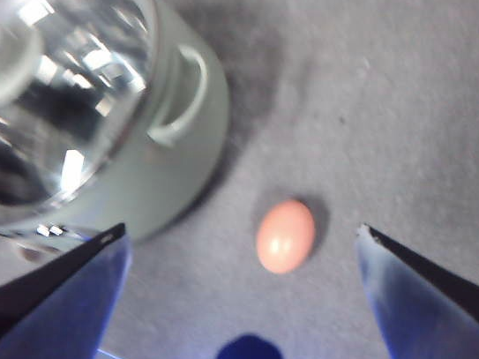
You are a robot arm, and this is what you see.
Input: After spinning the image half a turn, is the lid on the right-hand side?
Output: yes
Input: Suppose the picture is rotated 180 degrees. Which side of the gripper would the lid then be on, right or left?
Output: right
